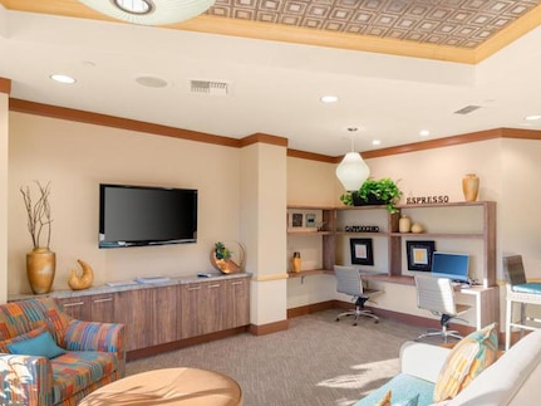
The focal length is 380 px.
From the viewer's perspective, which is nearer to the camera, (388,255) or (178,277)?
(178,277)

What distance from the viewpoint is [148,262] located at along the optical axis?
4.64 m

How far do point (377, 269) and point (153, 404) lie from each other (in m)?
4.49

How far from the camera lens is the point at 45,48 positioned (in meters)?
2.79

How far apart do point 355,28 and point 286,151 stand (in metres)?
2.88

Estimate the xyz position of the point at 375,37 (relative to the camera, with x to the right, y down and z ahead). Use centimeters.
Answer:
(84, -129, 299)

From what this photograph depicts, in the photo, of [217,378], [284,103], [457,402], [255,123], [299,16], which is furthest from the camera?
[255,123]

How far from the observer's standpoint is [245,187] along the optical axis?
5.29m

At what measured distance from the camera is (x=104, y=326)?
3142 mm

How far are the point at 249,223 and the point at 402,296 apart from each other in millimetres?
2586

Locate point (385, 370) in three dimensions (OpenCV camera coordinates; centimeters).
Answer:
(117, 169, 362)

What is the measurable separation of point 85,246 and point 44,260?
1.87 ft

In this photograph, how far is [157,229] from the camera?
14.9ft

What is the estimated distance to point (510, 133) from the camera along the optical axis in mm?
4491

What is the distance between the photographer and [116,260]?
4.42 m

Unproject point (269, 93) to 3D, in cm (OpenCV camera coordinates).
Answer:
(0, -97, 348)

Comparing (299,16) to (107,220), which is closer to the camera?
(299,16)

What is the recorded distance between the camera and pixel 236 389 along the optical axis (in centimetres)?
222

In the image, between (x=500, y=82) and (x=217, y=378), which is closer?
(x=217, y=378)

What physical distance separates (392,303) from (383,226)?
3.97 feet

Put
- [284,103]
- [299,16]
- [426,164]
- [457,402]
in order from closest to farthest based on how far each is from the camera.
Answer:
1. [457,402]
2. [299,16]
3. [284,103]
4. [426,164]

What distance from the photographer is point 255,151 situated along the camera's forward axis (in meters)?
5.09

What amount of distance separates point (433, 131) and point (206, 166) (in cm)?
300
